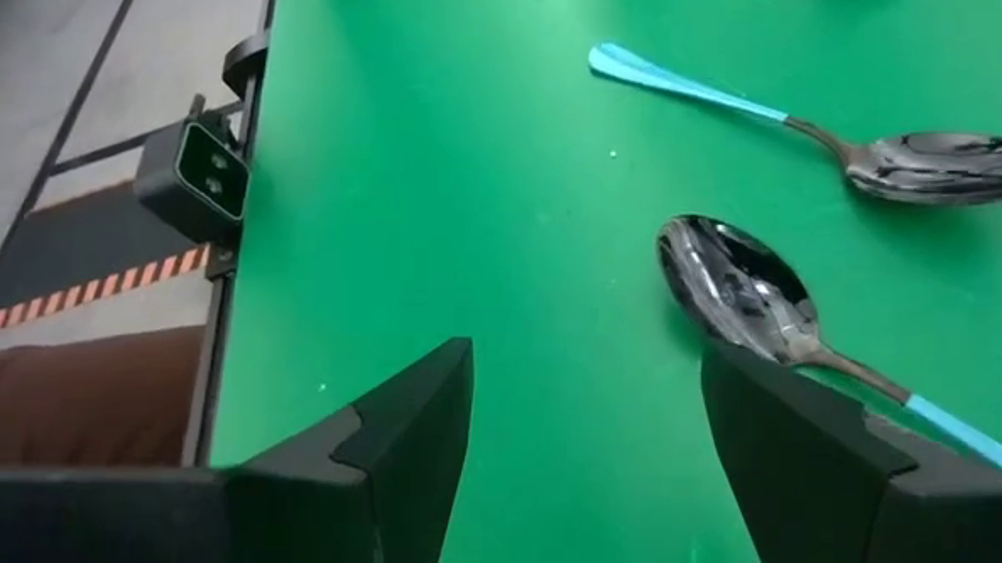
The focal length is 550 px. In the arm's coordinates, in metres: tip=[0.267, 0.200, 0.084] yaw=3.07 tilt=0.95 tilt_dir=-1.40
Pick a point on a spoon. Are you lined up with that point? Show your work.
Spoon: pixel (931, 166)
Where the gripper would land, going straight down: (656, 452)
Offset right in the picture ≈ 0.108 m
Offset up in the picture ≈ 0.089 m
Picture right, in the arm's axes = (cos(yaw), sin(yaw)) = (cos(3.07), sin(3.07)) = (-0.997, 0.072)
Picture up, in the arm's axes = (-sin(yaw), cos(yaw)) = (-0.072, -0.997)
Move = offset right × picture right + offset up × picture up = 0.108 × (-0.997, 0.072) + 0.089 × (-0.072, -0.997) = (-0.114, -0.081) m
Target = tip + move = (0.267, 0.200) + (-0.114, -0.081) = (0.153, 0.119) m
Length of the move = √((-0.114)² + (-0.081)²) = 0.140 m
Lined up (within 0.02 m)? 0.140 ≥ 0.02, so no
